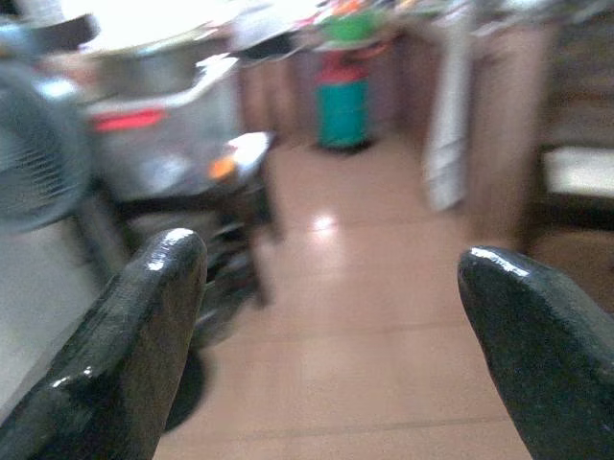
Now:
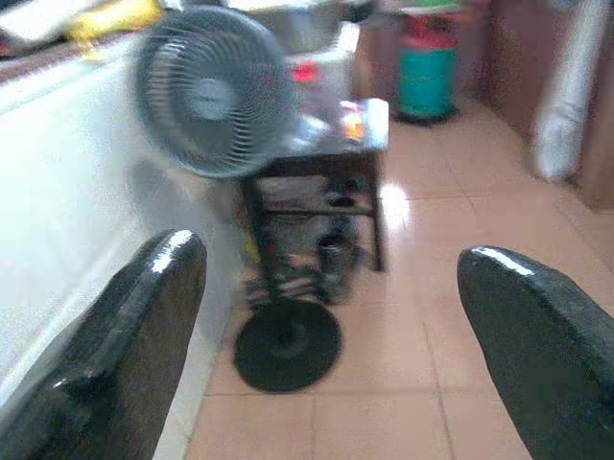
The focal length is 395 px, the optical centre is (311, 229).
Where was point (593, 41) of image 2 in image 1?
[459, 86]
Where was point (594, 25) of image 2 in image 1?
[458, 72]
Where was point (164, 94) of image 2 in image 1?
out of view
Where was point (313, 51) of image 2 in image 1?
[167, 93]
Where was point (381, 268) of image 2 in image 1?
[263, 303]
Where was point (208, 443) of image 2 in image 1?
out of view
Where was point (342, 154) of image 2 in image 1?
[203, 193]
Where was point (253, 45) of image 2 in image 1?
[35, 99]
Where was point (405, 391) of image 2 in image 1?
[259, 433]
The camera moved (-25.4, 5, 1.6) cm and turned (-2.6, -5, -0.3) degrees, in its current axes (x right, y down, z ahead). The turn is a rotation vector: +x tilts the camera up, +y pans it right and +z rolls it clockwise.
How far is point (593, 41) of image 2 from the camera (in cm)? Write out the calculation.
Same point in image 1: (459, 86)
Lens distortion: small
Corrected for the turn = (459, 86) rotated by (2.6, 5, 0.3) degrees = (504, 60)
Parallax in x = 504 - 593 = -89 px
Pixels from centre = 504 - 311 = 193 px
Depth = (focal length * move right - pixels from centre * move ahead) / parallax = (395 * (-25.4) - 193 * 1.6) / (-89) = (-10033 - 308.8) / (-89) = -10341.8 / (-89) = 116.2 cm
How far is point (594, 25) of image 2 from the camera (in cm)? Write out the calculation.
Same point in image 1: (458, 72)
Lens distortion: small
Corrected for the turn = (458, 72) rotated by (2.6, 5, 0.3) degrees = (503, 45)
Parallax in x = 503 - 594 = -91 px
Pixels from centre = 503 - 311 = 192 px
Depth = (focal length * move right - pixels from centre * move ahead) / parallax = (395 * (-25.4) - 192 * 1.6) / (-91) = (-10033 - 307.2) / (-91) = -10340.2 / (-91) = 113.6 cm
